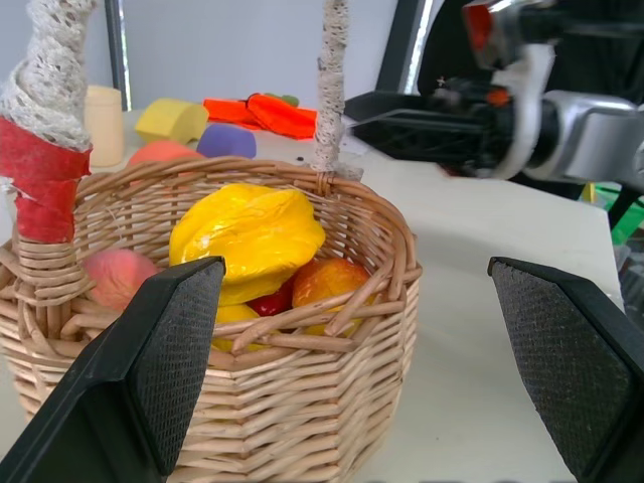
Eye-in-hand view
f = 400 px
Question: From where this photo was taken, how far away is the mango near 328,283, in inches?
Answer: I'd say 9 in.

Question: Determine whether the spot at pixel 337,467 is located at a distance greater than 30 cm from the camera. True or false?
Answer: false

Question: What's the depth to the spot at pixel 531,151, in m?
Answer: Roughly 0.24 m.

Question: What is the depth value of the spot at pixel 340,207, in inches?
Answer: It's about 11 in away.

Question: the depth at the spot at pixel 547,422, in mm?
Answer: Estimated at 78 mm.

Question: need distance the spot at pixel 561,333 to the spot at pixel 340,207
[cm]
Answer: The distance is about 21 cm.

